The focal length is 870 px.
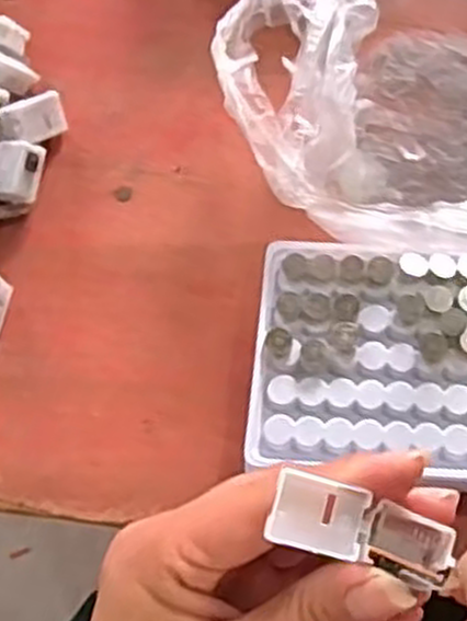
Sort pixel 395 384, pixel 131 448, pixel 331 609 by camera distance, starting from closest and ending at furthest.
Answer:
1. pixel 331 609
2. pixel 395 384
3. pixel 131 448

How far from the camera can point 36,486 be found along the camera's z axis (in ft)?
1.242

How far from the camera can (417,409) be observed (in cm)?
33.6

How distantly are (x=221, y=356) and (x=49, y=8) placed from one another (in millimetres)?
210

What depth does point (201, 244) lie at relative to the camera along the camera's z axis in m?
0.406

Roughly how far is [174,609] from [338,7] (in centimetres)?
25.0

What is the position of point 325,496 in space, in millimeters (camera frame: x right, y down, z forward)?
(25, 51, 238)

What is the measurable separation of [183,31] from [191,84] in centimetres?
3.2

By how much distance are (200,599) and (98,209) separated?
0.723 ft

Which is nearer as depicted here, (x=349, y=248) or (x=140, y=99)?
(x=349, y=248)

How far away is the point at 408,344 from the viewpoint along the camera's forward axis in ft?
1.135

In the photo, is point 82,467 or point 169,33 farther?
point 169,33

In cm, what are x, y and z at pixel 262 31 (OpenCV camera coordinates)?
(1.4, -12.7, 39.5)

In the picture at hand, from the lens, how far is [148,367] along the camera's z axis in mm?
388

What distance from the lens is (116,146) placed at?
0.428 m

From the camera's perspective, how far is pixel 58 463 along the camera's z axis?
0.378 m

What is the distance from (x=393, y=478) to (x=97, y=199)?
0.233 meters

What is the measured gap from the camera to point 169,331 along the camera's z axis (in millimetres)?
394

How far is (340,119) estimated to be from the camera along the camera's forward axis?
359 mm

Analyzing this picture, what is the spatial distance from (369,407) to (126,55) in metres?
0.223

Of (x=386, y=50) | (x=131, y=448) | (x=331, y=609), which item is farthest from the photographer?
(x=386, y=50)

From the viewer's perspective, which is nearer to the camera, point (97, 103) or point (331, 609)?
point (331, 609)

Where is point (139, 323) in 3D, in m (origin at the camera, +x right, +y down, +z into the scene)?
(-0.040, 0.006, 0.395)
